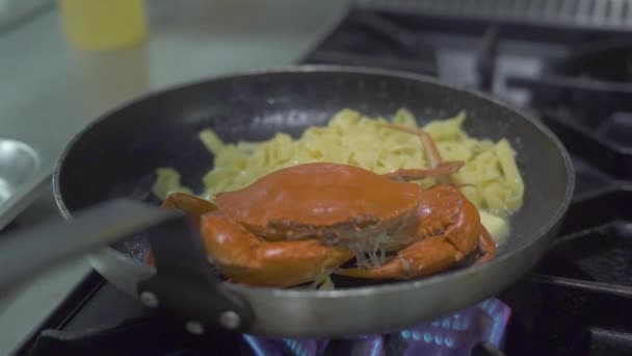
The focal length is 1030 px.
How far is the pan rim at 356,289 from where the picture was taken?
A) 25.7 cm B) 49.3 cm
B)
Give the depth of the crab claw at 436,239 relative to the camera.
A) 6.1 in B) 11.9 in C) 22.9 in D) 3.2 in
C)
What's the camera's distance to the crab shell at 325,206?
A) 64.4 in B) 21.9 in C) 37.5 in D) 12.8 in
B)
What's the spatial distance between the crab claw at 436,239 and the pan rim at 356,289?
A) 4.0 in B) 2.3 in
A)
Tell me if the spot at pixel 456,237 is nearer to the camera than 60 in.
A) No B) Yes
B)
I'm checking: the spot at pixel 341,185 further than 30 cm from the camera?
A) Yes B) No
A)
